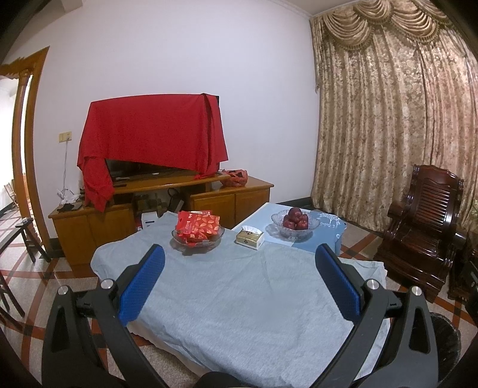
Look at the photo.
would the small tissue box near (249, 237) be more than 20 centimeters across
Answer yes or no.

No

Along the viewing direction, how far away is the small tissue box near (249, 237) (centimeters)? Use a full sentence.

Seen from the camera, the small tissue box near (249, 237) lies at a depth of 86.8 centimeters.

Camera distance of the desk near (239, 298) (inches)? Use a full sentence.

The z-distance from the camera to the desk near (239, 298) is 22.0 inches.

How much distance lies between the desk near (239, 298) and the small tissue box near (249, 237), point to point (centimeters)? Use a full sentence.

The segment joining the desk near (239, 298) and the small tissue box near (249, 237) has a length of 34.8 centimeters.

